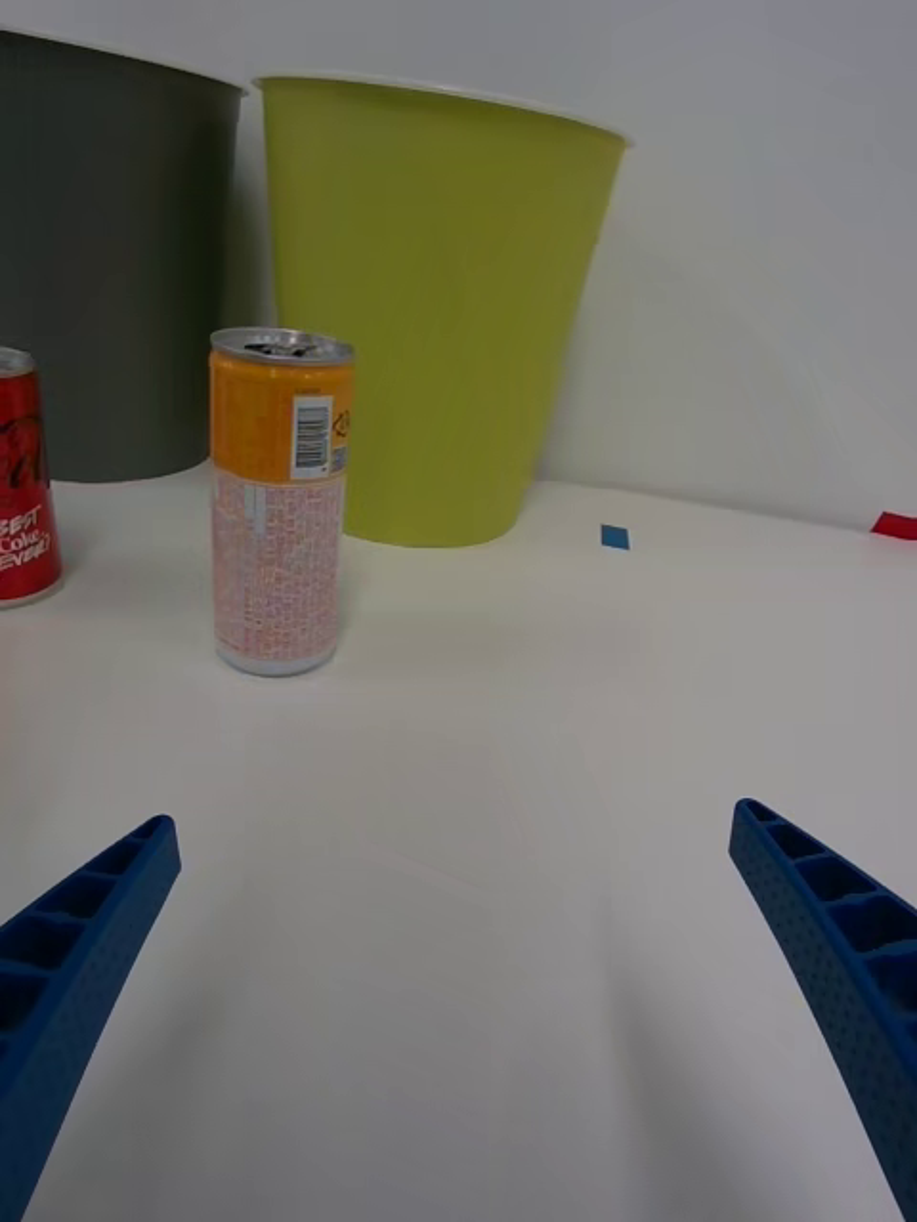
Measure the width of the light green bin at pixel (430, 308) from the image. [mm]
I'd estimate 171 mm.

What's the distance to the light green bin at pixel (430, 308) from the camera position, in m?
That's 0.379 m.

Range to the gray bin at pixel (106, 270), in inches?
Around 16.1 in.

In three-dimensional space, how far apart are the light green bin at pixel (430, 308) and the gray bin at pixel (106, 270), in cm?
Around 18.6 cm, point to point.

